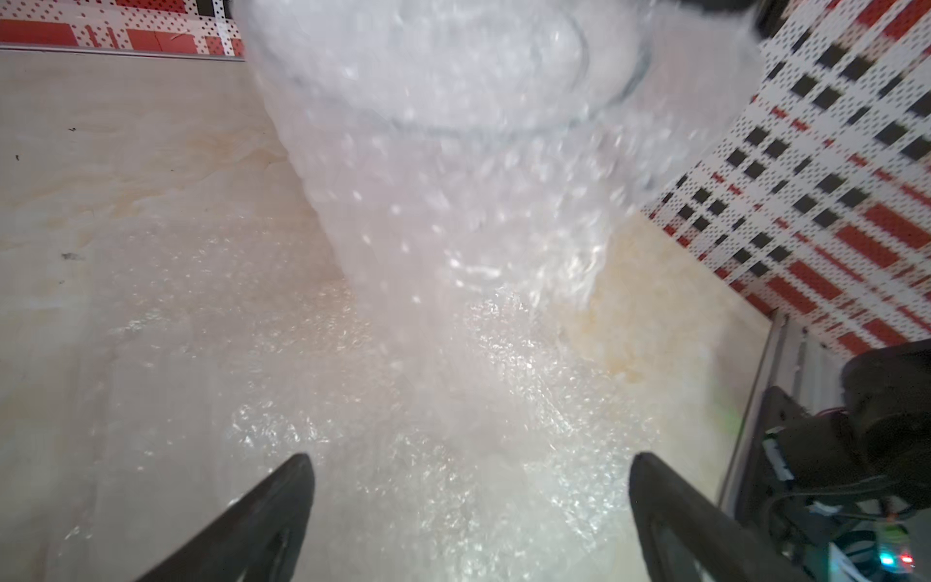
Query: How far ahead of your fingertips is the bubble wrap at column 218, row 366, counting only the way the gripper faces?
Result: 10.5 centimeters
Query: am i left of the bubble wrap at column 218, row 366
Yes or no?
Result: No
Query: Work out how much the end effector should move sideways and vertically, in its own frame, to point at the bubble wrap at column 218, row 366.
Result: Left 16.3 centimeters; down 5.1 centimeters
